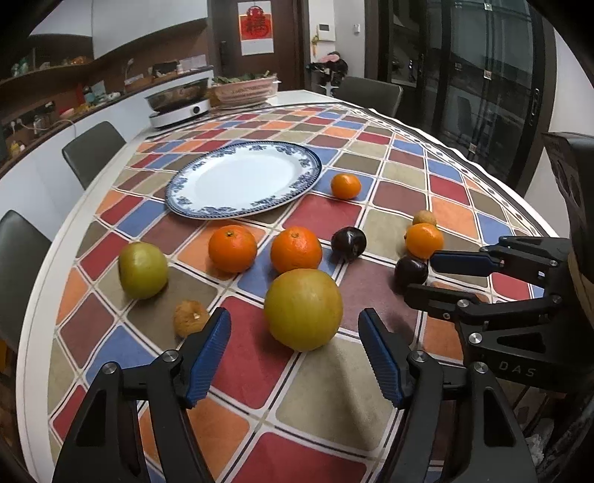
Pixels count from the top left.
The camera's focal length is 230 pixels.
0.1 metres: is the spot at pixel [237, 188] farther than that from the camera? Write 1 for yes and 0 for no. 1
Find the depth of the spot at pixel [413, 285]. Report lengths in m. Approx. 0.132 metres.
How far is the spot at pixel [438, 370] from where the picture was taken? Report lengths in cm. Approx. 6.0 centimetres.
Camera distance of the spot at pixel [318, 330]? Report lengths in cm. Approx. 11.5 centimetres.
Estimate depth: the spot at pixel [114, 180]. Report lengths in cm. Approx. 36.3 centimetres.
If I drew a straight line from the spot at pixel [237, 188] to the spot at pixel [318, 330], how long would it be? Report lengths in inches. Approx. 8.5 inches.
